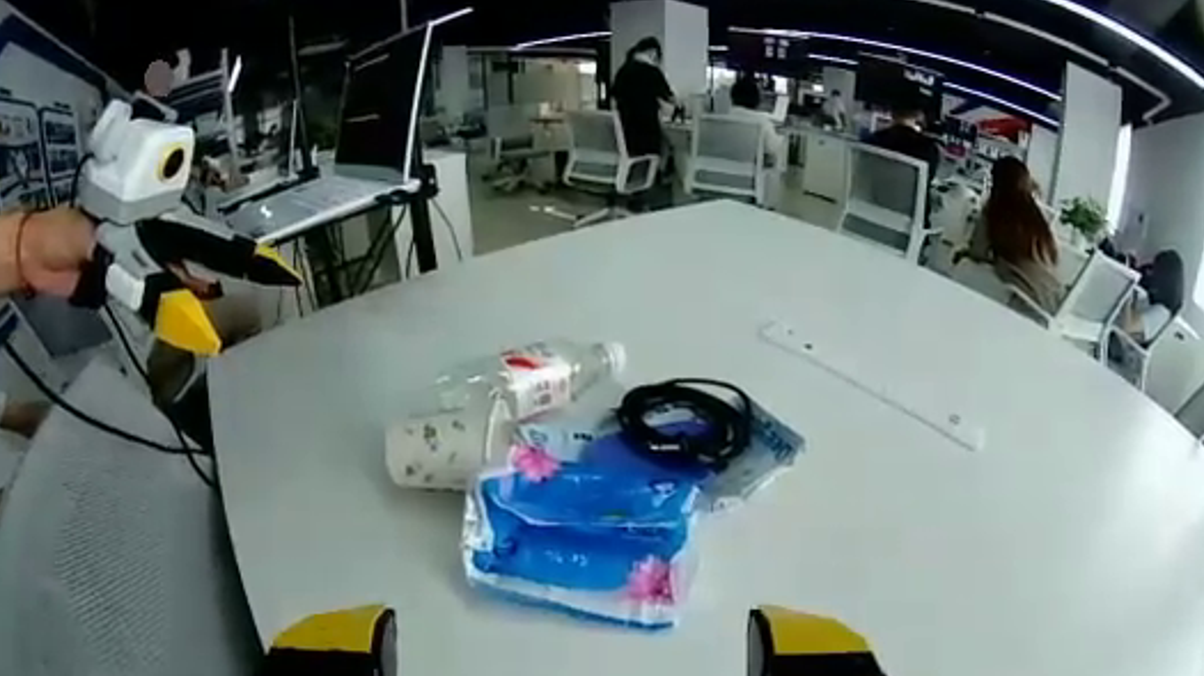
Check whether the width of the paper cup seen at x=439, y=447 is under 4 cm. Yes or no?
No
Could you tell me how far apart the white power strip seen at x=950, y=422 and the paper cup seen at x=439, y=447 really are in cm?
50.3
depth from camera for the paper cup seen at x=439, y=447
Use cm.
31.8
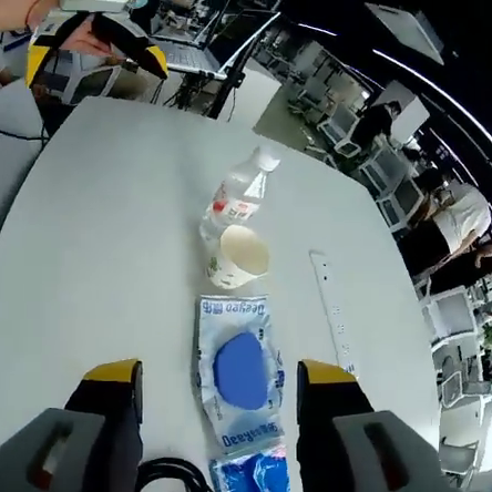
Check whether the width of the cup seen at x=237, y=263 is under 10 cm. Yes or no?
Yes
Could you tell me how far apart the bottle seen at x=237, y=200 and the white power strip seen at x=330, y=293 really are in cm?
29.2
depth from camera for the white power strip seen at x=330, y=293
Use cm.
43.4
